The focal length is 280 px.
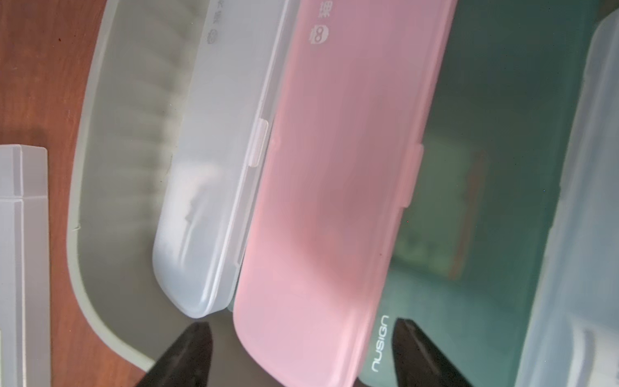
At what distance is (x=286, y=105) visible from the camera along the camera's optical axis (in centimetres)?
14.2

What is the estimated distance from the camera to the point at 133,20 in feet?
0.546

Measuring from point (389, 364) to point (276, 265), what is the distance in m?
0.074

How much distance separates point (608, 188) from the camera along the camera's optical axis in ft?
0.412

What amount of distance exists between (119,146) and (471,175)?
8.19 inches

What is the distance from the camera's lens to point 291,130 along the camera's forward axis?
141mm

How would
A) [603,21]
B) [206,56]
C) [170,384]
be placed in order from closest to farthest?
[170,384], [603,21], [206,56]

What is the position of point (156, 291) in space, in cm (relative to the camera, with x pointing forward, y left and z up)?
(18.8, 10.4, -6.2)

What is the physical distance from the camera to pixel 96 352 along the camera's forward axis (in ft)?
0.783

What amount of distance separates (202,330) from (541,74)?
0.174 m

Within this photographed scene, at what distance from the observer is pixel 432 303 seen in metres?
0.140

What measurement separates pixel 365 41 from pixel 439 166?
6.7 cm

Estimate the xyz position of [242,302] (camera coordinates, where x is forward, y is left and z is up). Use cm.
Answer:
(14.6, 3.5, -5.3)

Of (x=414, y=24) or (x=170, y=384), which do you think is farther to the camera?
(x=414, y=24)

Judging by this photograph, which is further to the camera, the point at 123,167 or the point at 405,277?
the point at 123,167

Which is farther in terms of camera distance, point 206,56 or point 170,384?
point 206,56

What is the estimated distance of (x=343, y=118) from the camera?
13.4cm

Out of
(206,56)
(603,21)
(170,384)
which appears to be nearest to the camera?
(170,384)

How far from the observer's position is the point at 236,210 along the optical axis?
16.7 cm

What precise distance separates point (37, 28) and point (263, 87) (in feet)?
0.779

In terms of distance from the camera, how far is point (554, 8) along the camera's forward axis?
0.124 metres

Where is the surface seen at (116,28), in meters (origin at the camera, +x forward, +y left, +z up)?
(0.160, 0.115, 0.092)

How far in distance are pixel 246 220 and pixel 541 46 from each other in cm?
17.3
